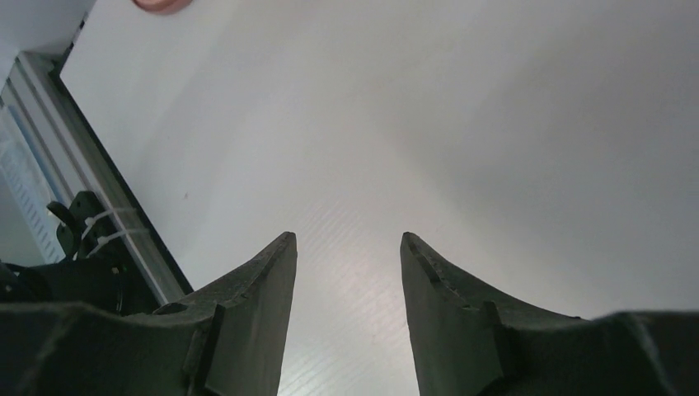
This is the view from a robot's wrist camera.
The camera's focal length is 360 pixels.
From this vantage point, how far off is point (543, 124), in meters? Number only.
0.188
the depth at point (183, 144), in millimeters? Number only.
306
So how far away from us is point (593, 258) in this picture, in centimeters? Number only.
18.0
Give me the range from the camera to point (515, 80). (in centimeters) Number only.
19.3
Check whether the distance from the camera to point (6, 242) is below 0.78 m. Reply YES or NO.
YES
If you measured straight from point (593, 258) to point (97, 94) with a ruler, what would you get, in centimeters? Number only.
44.5
